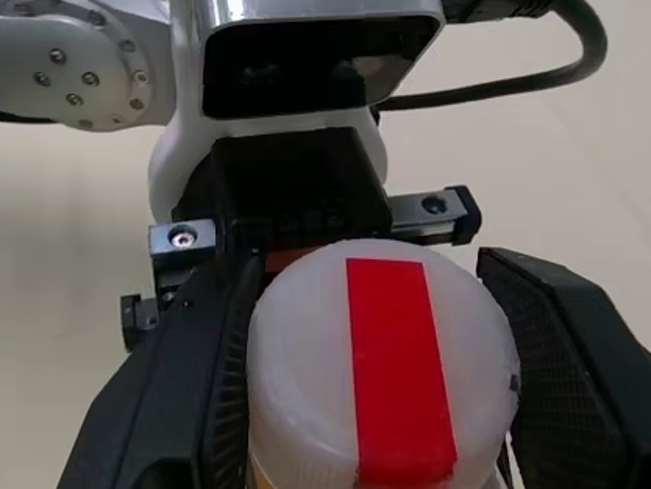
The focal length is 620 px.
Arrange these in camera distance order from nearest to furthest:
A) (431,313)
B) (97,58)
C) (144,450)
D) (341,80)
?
(144,450)
(431,313)
(341,80)
(97,58)

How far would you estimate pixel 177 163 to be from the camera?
155mm

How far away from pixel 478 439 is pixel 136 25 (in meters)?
0.17

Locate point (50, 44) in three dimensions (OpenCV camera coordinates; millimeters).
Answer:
(-90, -66, 195)

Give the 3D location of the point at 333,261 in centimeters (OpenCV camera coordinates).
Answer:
(0.1, 0.2, 8.8)

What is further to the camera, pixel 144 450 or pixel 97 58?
pixel 97 58

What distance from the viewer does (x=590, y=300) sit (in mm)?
77

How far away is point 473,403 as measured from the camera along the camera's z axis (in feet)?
0.25

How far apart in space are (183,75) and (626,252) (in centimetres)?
29.2

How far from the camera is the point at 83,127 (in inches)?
8.86

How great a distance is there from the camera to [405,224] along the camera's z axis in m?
0.14

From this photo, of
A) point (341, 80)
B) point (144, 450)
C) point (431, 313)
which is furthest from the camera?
point (341, 80)

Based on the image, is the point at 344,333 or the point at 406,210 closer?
the point at 344,333

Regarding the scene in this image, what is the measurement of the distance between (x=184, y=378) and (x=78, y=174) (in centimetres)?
30.9

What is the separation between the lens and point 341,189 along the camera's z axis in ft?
0.45

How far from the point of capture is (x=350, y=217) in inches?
5.24

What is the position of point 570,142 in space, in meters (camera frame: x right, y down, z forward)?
(0.162, -0.067, 0.404)

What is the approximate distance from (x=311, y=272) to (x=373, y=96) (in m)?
0.06

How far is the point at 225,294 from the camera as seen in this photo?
0.08 metres

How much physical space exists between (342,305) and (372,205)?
5.6 cm

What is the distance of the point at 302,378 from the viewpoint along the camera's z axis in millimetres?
77

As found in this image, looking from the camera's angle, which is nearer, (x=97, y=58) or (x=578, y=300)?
(x=578, y=300)

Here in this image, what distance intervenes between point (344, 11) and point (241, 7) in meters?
0.02
